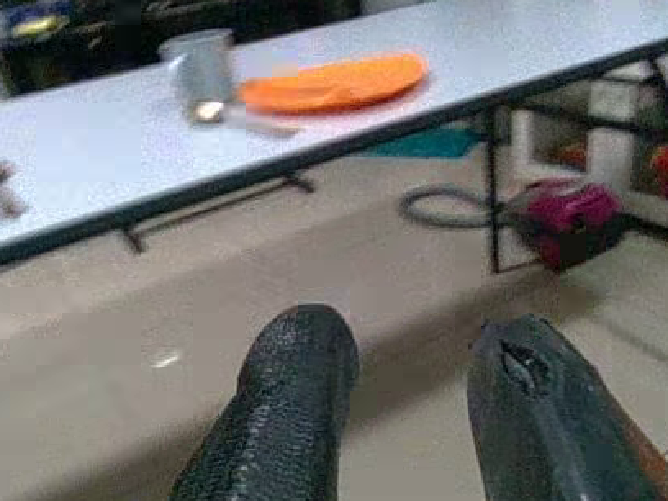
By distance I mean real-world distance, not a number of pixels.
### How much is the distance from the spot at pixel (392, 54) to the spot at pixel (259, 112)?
~21.5 centimeters.

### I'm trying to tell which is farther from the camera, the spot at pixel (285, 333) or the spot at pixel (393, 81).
The spot at pixel (393, 81).

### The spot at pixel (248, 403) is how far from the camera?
~7.0 centimeters.

